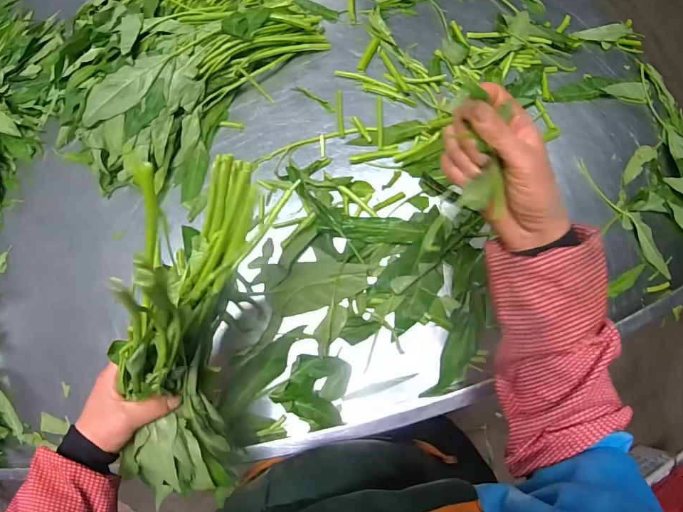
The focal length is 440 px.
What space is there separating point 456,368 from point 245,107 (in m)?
0.452

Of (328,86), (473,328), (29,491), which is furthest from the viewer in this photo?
(328,86)

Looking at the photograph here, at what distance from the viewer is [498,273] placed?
12.87 inches

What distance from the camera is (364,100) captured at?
57.6 centimetres

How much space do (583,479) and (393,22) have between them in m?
0.608

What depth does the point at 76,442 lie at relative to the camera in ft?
1.050

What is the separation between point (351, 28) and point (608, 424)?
1.909 ft

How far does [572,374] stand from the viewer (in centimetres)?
31.4

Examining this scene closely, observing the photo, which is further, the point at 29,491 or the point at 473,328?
the point at 473,328

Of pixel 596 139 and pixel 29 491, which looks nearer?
pixel 29 491

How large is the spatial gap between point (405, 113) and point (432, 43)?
13.0 centimetres

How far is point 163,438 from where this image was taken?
1.172 feet

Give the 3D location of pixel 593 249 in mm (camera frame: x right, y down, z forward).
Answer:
(195, -4, 292)

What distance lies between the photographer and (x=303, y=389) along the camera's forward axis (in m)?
0.511

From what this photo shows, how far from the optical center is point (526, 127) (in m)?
0.299

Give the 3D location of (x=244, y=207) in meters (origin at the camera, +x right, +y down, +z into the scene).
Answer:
(-0.075, -0.038, 0.333)

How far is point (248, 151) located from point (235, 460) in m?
0.397

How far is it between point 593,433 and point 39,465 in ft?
1.555

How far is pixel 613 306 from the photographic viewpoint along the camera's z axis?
0.508 meters

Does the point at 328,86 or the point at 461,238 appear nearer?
the point at 461,238

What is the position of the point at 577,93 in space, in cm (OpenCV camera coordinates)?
(36.9, -23.5, 55.7)

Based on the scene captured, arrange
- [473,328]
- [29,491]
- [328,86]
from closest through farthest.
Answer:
1. [29,491]
2. [473,328]
3. [328,86]

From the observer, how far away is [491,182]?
30.5 cm
